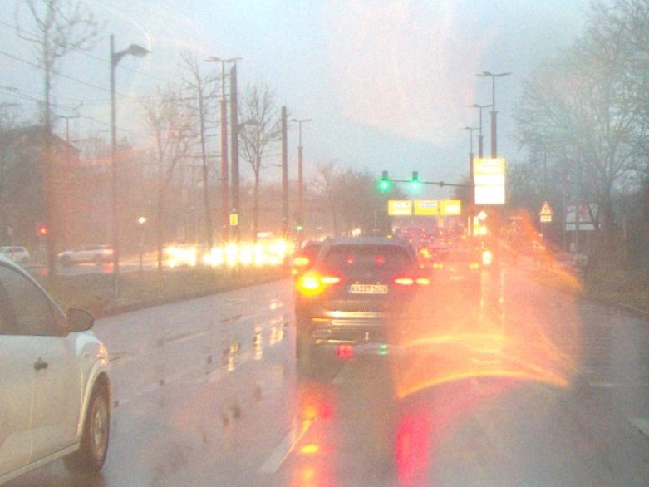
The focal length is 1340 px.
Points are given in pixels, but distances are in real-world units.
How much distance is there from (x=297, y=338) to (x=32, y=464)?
366 inches

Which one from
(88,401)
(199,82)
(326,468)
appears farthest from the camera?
(199,82)

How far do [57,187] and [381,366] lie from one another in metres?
14.7

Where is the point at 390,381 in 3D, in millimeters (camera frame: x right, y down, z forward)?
(826, 1662, 16946)

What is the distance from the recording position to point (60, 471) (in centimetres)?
824

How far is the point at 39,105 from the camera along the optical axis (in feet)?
98.2

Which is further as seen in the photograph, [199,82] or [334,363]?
[199,82]

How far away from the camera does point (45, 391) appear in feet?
26.2

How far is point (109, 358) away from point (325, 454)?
337 inches

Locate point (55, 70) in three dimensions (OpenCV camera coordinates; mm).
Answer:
(-5781, -3586, 29926)

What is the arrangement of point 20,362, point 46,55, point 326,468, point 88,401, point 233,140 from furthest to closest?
point 233,140, point 46,55, point 326,468, point 88,401, point 20,362

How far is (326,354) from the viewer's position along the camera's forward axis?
16957mm

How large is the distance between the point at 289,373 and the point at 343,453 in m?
1.17

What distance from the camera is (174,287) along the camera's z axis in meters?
40.3

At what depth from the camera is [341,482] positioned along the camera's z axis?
16.8 meters

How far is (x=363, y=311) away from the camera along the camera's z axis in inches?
670

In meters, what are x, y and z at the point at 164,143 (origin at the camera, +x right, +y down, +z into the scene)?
(-4.67, -2.81, 40.44)

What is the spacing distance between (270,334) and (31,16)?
48.9ft

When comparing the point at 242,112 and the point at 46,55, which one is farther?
the point at 242,112

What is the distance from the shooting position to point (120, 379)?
847cm

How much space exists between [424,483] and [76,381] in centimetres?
905

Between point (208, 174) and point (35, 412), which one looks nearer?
point (35, 412)

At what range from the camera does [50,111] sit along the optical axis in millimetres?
29870
